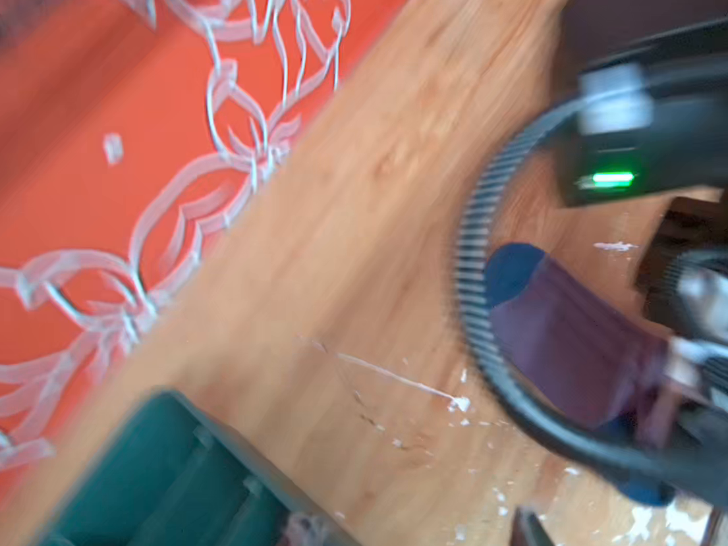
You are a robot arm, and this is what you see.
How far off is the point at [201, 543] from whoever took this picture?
The z-distance from the camera to the point at [201, 543] is 35.4 centimeters.
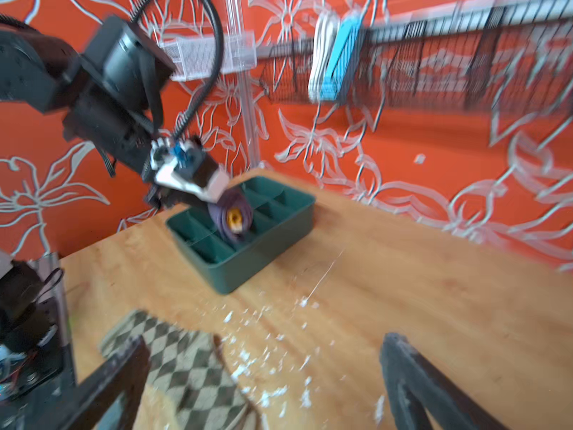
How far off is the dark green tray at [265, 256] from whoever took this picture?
The z-distance from the camera to the dark green tray at [265, 256] is 50.3 centimeters.
